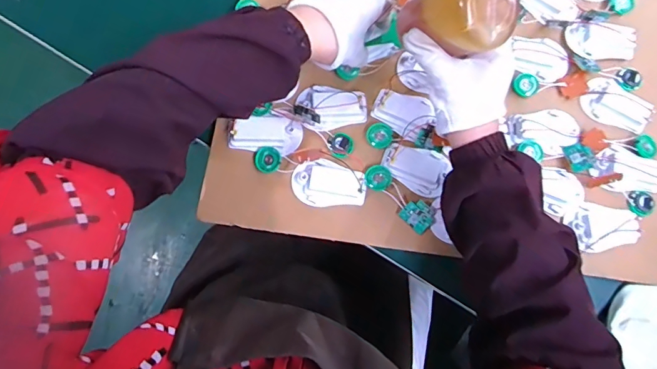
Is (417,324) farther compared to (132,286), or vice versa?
(132,286)

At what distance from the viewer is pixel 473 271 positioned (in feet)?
1.230

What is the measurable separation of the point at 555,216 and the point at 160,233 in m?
0.978

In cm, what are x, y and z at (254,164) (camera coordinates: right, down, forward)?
(-8.0, -2.1, 45.9)

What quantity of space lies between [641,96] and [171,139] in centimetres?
53.7

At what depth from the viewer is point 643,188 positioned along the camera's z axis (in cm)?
48.1

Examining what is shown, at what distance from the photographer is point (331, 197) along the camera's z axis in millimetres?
450

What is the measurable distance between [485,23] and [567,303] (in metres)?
0.220

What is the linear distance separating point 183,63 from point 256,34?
63mm

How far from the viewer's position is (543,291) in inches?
12.97

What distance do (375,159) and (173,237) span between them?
0.833m

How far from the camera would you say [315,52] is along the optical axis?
0.405 meters

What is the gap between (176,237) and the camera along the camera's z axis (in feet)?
3.733

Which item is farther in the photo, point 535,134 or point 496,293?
point 535,134

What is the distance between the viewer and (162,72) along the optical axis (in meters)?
0.325

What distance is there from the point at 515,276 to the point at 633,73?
334mm

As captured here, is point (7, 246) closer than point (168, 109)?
Yes

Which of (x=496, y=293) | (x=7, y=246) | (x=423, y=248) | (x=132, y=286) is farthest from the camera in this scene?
(x=132, y=286)

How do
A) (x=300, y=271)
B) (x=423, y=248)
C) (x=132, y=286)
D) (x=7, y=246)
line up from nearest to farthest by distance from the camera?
(x=7, y=246) < (x=423, y=248) < (x=300, y=271) < (x=132, y=286)

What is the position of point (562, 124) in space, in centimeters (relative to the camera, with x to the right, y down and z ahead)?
(26.7, -6.9, 48.1)

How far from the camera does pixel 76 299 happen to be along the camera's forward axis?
10.28 inches

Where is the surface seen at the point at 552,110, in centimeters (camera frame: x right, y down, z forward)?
(26.0, -8.6, 49.0)

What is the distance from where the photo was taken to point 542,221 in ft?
1.119
